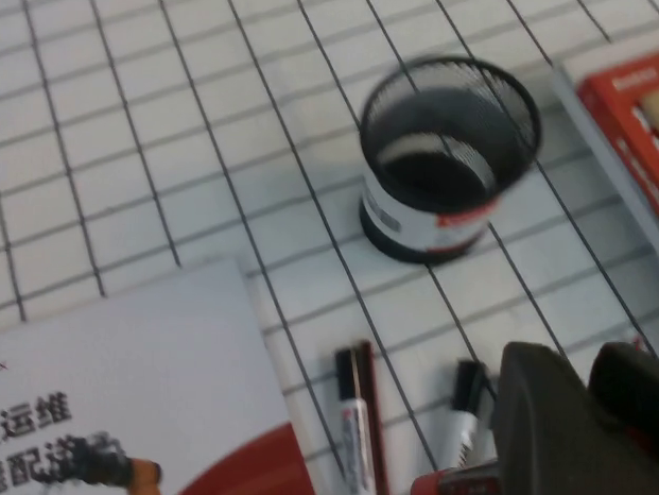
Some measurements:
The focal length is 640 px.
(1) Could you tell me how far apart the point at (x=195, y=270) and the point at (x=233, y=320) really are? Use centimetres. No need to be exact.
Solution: It's about 4 cm.
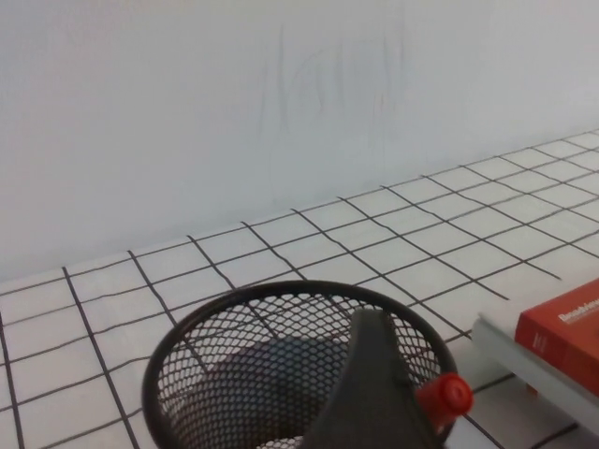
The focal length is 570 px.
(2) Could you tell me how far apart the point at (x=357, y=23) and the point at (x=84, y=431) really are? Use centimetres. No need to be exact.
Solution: It's about 36 cm.
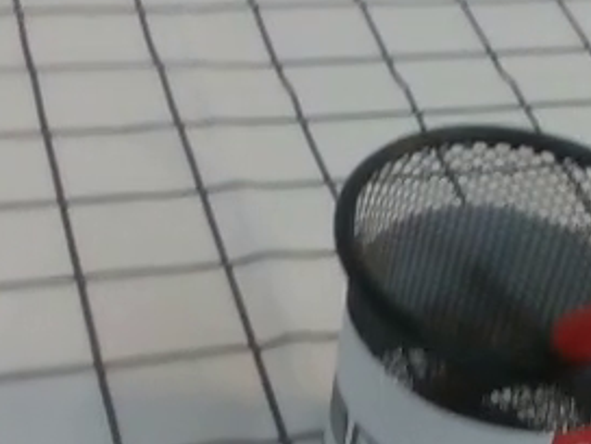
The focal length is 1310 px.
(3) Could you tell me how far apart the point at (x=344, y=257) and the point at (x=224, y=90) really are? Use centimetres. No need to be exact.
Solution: It's about 25 cm.
